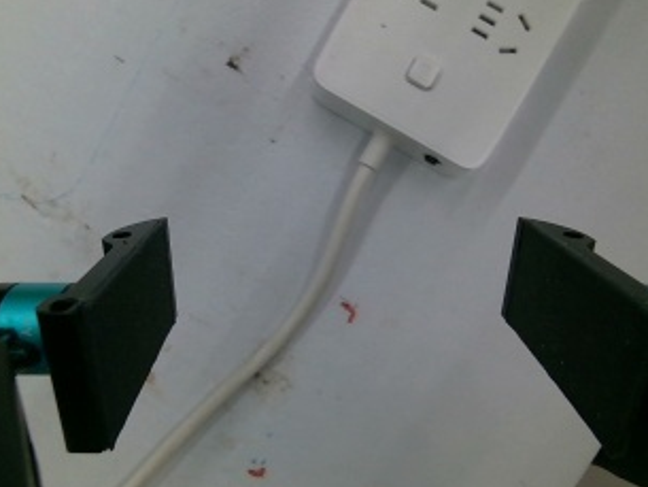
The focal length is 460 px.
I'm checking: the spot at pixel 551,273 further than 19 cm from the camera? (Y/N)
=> N
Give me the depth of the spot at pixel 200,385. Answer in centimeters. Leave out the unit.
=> 23.5
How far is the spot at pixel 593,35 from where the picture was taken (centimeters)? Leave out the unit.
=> 23.0
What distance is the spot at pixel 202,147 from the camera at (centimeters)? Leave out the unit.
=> 22.9
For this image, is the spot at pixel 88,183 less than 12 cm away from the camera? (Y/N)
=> N
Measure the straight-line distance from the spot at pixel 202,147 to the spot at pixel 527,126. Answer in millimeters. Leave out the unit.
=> 161
